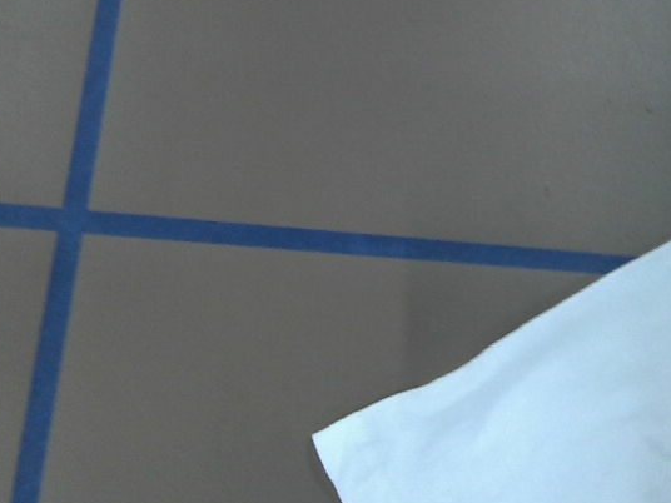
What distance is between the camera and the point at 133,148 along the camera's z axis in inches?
9.95

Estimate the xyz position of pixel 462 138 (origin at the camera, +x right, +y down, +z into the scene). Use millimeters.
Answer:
(59, -53, 268)

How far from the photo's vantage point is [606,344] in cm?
25.3

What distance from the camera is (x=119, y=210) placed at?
0.25 metres

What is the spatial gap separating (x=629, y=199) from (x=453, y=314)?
10.3 cm

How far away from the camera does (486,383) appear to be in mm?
248

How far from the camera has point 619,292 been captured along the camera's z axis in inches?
10.19

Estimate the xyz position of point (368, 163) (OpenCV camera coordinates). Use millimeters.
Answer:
(15, -40, 262)

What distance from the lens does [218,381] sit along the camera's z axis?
0.24 meters

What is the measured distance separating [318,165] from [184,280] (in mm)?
76

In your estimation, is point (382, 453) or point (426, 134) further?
point (426, 134)

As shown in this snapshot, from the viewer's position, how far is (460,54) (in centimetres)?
27.5

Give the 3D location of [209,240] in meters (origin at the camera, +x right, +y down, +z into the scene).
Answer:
(-0.053, -0.005, 0.249)

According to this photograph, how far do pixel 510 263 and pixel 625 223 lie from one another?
6.1cm

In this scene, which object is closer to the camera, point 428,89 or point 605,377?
point 605,377

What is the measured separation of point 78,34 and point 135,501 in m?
0.20

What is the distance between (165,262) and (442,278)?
119 millimetres

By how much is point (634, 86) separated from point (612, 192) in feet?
0.19

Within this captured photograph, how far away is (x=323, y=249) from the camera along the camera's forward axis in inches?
9.97

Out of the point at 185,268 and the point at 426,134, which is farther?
the point at 426,134

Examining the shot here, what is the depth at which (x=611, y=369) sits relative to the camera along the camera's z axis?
25.0 centimetres
